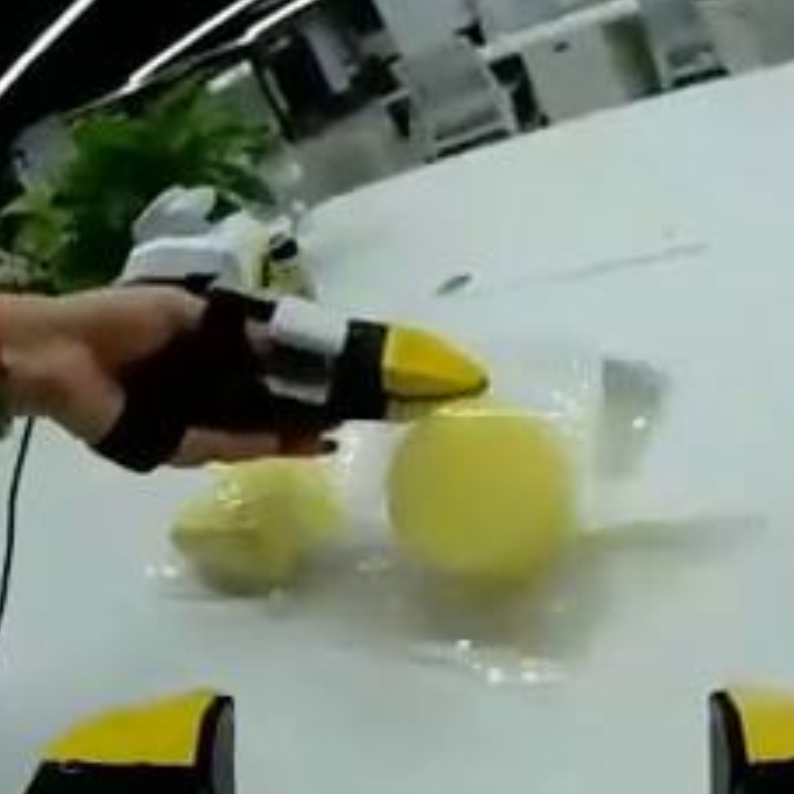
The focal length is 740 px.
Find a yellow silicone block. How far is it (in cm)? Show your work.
Location: (484, 473)
Edge pixels: (390, 493), (575, 493)
Size in pixels = 575 - 390 = 185 px
True size ≈ 8.2 cm
Depth = focal length * true size / size in pixels = 740 * 8.2 / 185 = 32.8 cm
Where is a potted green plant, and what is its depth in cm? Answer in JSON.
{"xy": [180, 134], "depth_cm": 86.0}
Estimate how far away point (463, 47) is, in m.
3.31
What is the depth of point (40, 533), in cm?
62.6
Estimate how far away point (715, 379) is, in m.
0.40
